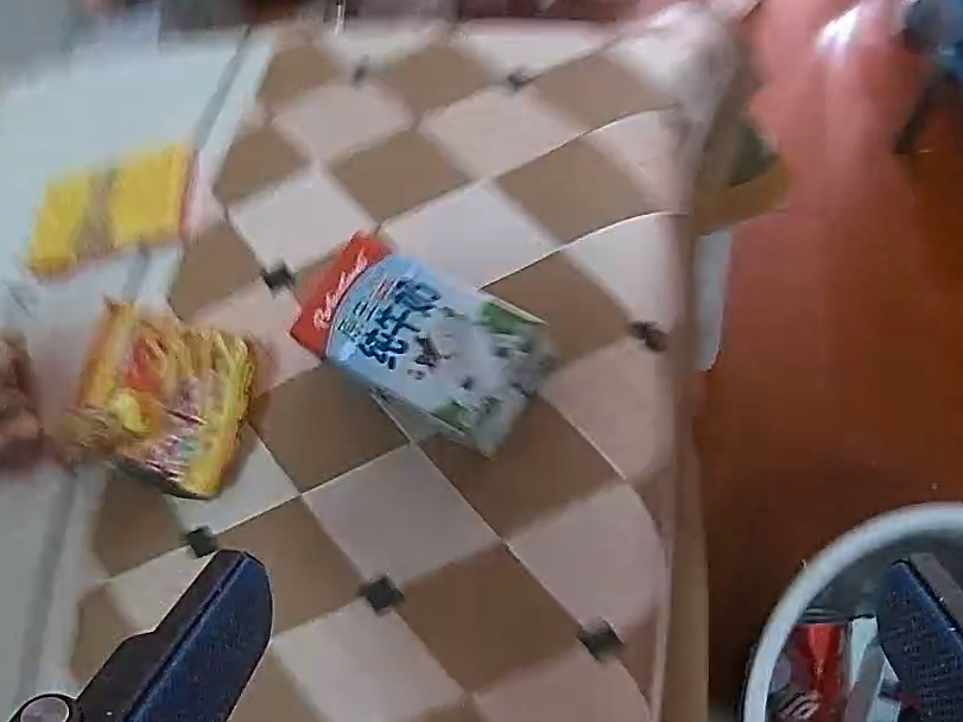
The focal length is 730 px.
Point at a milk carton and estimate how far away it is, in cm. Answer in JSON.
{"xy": [437, 350], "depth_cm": 25.4}
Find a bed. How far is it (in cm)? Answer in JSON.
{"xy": [390, 683], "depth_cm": 24.4}
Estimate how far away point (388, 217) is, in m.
0.314
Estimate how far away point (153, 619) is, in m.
0.253
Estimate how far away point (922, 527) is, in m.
0.416
